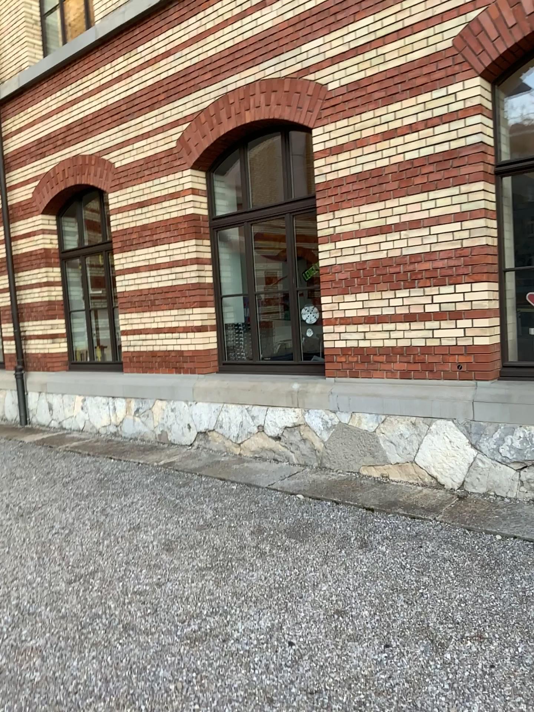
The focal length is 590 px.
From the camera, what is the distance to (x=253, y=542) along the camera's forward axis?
4098mm

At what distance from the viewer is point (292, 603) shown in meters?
3.19

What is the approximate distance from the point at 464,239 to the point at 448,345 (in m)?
0.85

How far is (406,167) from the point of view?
16.4 feet

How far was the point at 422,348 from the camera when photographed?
4957 millimetres

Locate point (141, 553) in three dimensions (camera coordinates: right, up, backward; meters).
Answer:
(-0.85, -1.41, -4.05)

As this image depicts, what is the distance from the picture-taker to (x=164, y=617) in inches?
125

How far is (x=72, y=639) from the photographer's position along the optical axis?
302 centimetres

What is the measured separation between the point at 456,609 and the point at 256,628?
102cm

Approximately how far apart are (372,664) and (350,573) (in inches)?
35.5

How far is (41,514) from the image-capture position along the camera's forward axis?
4973 mm

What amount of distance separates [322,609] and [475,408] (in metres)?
2.25

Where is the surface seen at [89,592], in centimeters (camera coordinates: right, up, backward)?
(-106, -146, -354)

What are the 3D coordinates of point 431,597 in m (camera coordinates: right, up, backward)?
(0.88, -1.33, -3.14)

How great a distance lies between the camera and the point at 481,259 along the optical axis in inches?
182

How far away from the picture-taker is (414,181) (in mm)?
4930

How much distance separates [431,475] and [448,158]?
258cm
